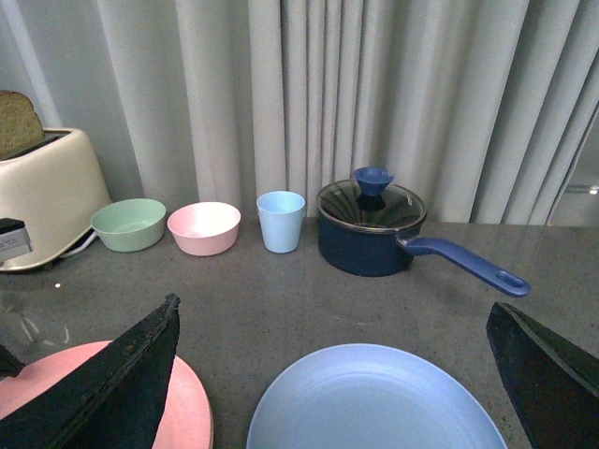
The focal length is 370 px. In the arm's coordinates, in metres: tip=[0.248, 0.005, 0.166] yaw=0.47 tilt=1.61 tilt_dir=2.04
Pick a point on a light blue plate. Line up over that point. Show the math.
Light blue plate: pixel (374, 402)
Going straight down, the gripper lands: below the image
Offset right in the image ~ 0.062 m
Offset up in the image ~ 0.168 m
Image right, in the arm's axes = (cos(yaw), sin(yaw)) = (cos(0.47), sin(0.47)) = (0.892, 0.453)
Image up, in the arm's axes = (-sin(yaw), cos(yaw)) = (-0.453, 0.892)
Move = offset right * image right + offset up * image up = 0.062 * (0.892, 0.453) + 0.168 * (-0.453, 0.892) = (-0.021, 0.178) m
Target = tip + move = (0.248, 0.005) + (-0.021, 0.178) = (0.227, 0.183) m
Length of the move = sqrt((-0.021)**2 + 0.178**2) = 0.179 m
Lined up already (within 0.02 m)? 0.179 >= 0.02, so no
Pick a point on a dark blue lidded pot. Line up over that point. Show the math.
Dark blue lidded pot: pixel (369, 230)
Going straight down, the gripper lands: below the image
Offset right in the image ~ 0.082 m
Offset up in the image ~ 0.368 m
Image right, in the arm's axes = (cos(yaw), sin(yaw)) = (cos(0.47), sin(0.47)) = (0.892, 0.453)
Image up, in the arm's axes = (-sin(yaw), cos(yaw)) = (-0.453, 0.892)
Move = offset right * image right + offset up * image up = 0.082 * (0.892, 0.453) + 0.368 * (-0.453, 0.892) = (-0.094, 0.365) m
Target = tip + move = (0.248, 0.005) + (-0.094, 0.365) = (0.154, 0.370) m
Length of the move = sqrt((-0.094)**2 + 0.365**2) = 0.377 m
Lined up already (within 0.02 m)? 0.377 >= 0.02, so no
